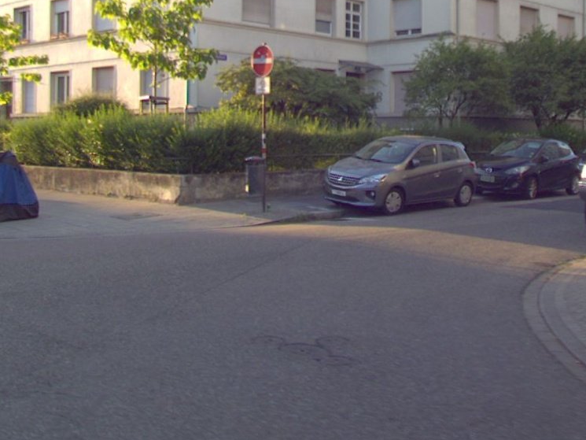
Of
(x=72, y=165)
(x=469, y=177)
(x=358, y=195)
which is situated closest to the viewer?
(x=358, y=195)

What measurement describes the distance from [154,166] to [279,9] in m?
14.2

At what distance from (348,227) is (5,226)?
5856mm

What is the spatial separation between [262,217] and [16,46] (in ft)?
83.2

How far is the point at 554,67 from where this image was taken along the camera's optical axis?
27.2 m

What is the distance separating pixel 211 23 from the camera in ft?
88.7

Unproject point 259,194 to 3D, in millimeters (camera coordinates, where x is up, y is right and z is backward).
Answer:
(479, -615, -15017)

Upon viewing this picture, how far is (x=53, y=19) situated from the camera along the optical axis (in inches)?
1334

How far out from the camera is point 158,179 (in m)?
16.7

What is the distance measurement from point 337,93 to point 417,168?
25.5 feet

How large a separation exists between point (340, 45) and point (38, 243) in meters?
22.4

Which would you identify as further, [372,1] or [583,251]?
[372,1]

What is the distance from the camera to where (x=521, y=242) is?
11.2 metres

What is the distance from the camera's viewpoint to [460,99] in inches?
984

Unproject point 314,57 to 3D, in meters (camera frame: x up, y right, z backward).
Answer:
(6.30, 0.87, -30.88)

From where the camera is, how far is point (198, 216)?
14782 millimetres

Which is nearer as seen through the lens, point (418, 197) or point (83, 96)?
point (418, 197)

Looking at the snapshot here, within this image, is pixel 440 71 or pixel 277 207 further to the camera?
pixel 440 71

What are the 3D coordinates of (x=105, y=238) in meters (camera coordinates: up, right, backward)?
(-0.24, -2.77, -11.96)

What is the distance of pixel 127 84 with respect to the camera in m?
29.9

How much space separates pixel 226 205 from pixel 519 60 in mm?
15991

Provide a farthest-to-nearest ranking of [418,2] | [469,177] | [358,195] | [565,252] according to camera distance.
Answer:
[418,2], [469,177], [358,195], [565,252]

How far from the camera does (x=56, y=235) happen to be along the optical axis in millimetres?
12728
